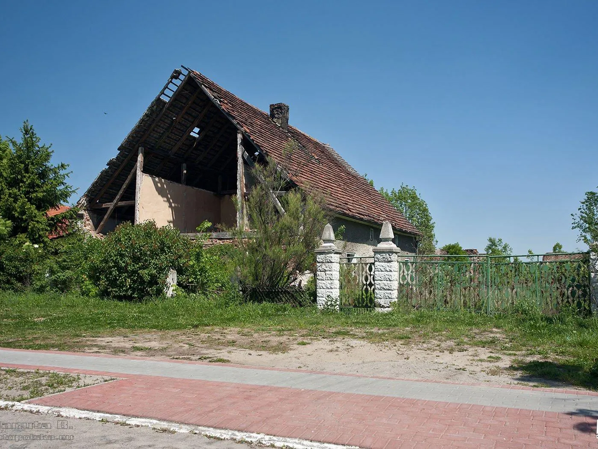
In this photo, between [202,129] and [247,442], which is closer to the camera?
[247,442]

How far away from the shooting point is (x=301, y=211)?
16844 mm

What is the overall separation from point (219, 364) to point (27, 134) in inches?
742

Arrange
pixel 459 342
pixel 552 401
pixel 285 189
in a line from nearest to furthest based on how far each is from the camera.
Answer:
pixel 552 401, pixel 459 342, pixel 285 189

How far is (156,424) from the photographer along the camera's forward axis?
5.80 metres

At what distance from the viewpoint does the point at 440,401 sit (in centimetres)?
636

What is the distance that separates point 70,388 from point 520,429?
5499 millimetres

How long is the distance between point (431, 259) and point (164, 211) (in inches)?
471

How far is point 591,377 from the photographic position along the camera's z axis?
7.68 m

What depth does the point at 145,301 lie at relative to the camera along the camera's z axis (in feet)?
58.8

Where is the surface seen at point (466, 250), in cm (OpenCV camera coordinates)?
(952, 148, 3167)

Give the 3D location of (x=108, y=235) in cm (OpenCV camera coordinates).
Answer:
(-664, 37, 1948)

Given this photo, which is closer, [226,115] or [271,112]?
[226,115]

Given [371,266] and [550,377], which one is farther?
[371,266]

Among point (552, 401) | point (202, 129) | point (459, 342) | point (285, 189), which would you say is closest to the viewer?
point (552, 401)

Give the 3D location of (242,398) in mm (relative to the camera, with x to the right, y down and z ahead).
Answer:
(-677, 2085, 6709)

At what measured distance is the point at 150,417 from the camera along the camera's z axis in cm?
603

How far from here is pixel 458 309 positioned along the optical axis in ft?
47.7

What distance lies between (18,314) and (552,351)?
14.5 m

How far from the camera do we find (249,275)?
16582mm

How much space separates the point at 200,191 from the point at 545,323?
16332 mm

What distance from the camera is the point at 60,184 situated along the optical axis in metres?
24.4

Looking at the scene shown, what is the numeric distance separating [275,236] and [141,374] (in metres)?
8.64
